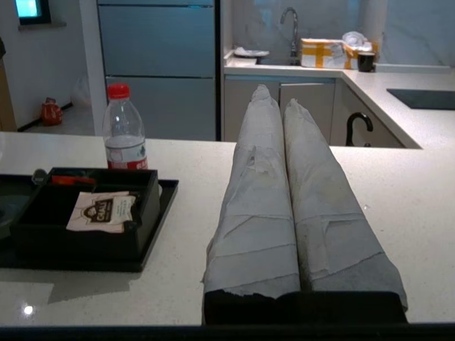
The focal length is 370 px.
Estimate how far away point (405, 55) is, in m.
2.046
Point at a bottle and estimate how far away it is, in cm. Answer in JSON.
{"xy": [123, 130], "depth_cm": 56.2}
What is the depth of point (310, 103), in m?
2.150
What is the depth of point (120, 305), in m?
0.427
